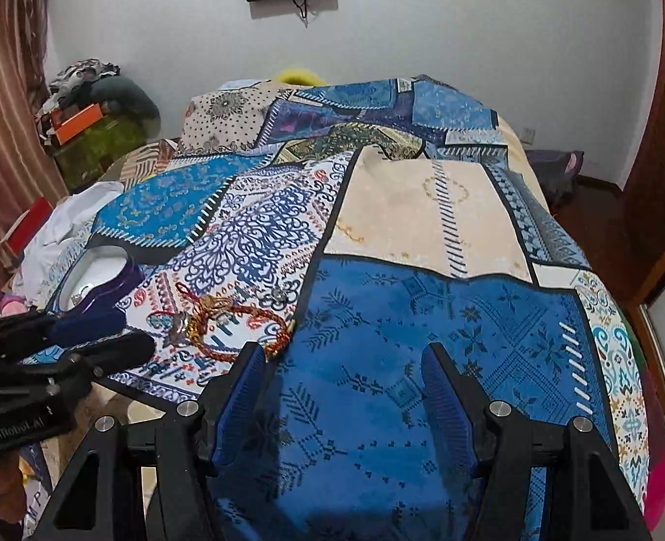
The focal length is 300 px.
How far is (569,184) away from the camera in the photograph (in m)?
1.12

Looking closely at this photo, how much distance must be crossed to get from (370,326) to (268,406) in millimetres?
72

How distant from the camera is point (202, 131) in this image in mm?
608

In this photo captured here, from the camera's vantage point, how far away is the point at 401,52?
3.693ft

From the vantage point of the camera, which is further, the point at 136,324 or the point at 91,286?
the point at 91,286

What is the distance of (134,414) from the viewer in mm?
117

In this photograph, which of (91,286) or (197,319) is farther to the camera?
(91,286)

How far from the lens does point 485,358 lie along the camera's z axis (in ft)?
0.50

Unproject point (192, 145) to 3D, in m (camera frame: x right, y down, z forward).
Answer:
(-0.330, -0.293, 0.611)

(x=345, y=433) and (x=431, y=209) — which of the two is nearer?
(x=345, y=433)

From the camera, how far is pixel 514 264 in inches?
8.19

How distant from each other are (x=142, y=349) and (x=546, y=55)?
1.80 metres

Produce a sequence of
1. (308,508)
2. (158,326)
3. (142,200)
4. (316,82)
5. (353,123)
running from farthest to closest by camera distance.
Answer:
(316,82)
(353,123)
(142,200)
(158,326)
(308,508)

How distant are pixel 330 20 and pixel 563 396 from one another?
5.066ft

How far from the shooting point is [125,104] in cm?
120.7

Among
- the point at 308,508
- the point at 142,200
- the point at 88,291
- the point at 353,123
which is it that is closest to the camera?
the point at 308,508

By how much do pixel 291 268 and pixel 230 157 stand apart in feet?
1.23

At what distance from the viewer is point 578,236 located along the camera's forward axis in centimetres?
112.1

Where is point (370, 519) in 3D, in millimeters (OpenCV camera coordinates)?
(14, 95, 85)

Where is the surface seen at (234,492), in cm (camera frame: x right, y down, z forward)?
(-3.9, 8.6, 8.9)

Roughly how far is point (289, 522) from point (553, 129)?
6.288 feet

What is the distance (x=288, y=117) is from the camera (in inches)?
24.92

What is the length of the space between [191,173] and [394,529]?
0.50 meters
